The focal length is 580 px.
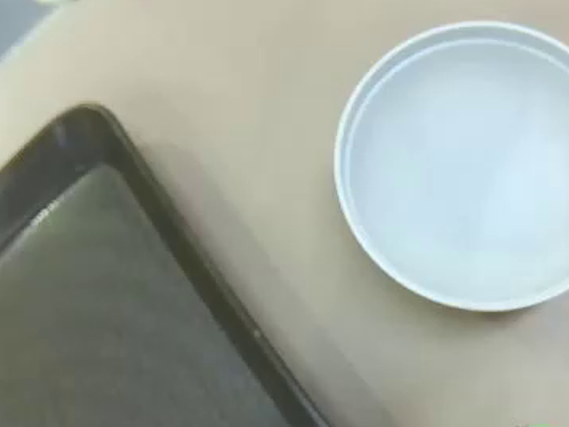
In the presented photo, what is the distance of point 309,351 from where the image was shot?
0.244 meters

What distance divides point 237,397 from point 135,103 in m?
0.160

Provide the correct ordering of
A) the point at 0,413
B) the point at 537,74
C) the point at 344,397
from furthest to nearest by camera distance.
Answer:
the point at 0,413 → the point at 344,397 → the point at 537,74

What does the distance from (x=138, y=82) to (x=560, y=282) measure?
23.0 centimetres

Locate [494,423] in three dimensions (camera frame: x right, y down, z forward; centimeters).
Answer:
(8.6, 8.6, 21.7)

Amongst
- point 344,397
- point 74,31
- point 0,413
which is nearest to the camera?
point 344,397

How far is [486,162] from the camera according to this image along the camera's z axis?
0.779ft

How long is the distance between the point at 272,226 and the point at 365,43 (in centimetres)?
10.0

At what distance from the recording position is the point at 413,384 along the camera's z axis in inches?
9.05

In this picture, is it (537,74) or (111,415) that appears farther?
(111,415)

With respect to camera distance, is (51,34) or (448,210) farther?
(51,34)

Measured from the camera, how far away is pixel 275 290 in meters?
0.254

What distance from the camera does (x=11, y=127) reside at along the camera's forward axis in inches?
12.48

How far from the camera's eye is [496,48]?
0.215 m

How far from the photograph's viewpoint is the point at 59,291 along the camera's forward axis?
27.6 cm

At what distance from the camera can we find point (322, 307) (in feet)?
0.811

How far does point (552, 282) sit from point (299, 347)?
0.109m

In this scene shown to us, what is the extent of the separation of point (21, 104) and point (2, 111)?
15 millimetres

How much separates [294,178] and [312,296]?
55 mm

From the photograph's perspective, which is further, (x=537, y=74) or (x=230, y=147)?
(x=230, y=147)

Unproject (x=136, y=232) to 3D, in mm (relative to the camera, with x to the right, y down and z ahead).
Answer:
(-72, 9, 274)

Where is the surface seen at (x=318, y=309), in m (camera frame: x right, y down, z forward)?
(0.015, 0.041, 0.247)

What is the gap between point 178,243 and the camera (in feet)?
0.852
